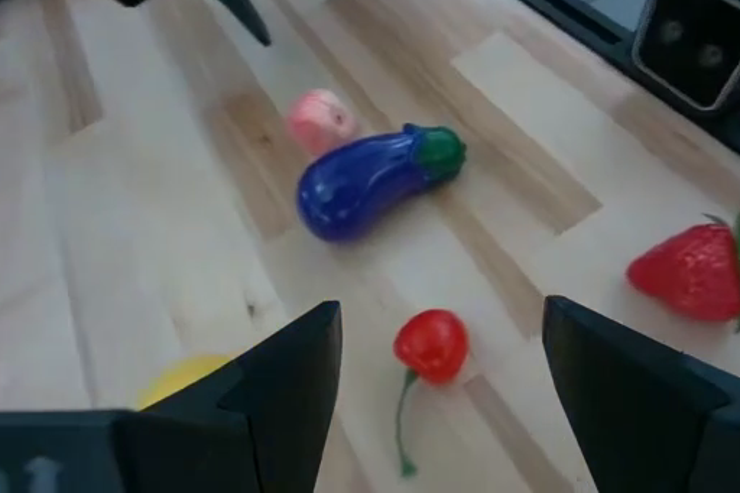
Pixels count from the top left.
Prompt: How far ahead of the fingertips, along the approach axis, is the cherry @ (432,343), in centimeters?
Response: Along the tool axis, the cherry @ (432,343) sits beyond the tool tip by 4.2cm.

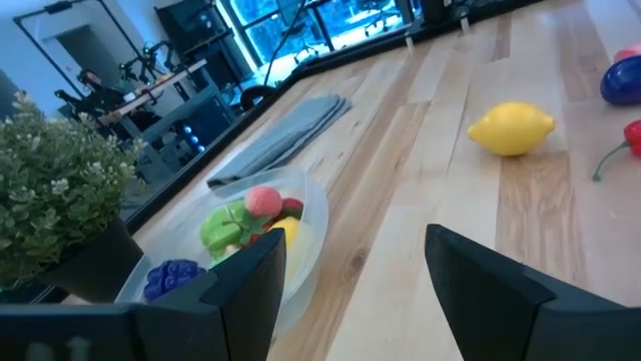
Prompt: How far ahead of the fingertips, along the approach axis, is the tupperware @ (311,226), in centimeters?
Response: Along the tool axis, the tupperware @ (311,226) sits beyond the tool tip by 12.7cm.

